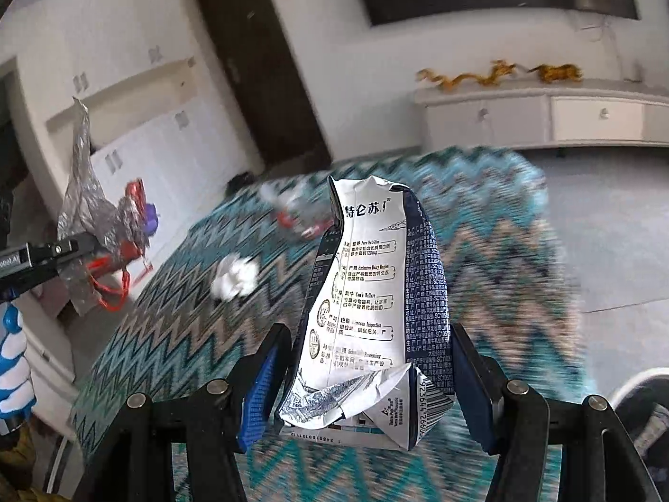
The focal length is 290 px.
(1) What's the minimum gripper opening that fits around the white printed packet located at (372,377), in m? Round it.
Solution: 0.05 meters
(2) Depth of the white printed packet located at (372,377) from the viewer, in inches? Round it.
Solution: 3 inches
